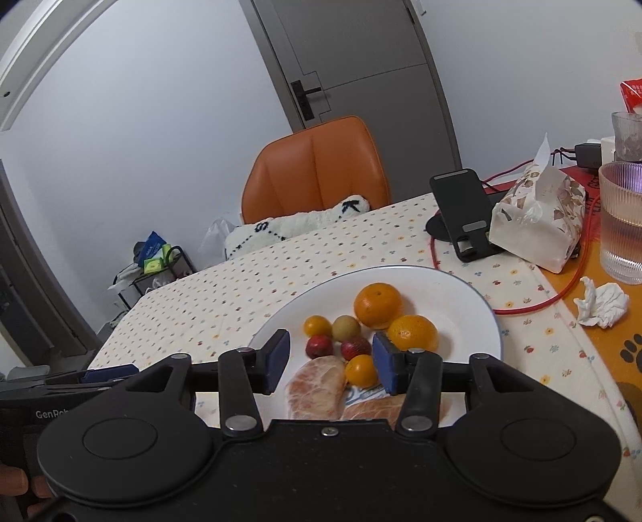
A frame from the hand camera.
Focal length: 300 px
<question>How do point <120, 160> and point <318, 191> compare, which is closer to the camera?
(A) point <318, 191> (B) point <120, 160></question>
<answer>A</answer>
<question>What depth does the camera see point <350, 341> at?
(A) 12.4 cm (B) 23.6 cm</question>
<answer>B</answer>
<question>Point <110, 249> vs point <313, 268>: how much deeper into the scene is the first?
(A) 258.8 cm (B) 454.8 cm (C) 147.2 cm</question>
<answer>C</answer>
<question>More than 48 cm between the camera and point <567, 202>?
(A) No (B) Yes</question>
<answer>A</answer>
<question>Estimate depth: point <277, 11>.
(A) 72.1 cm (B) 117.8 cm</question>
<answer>B</answer>
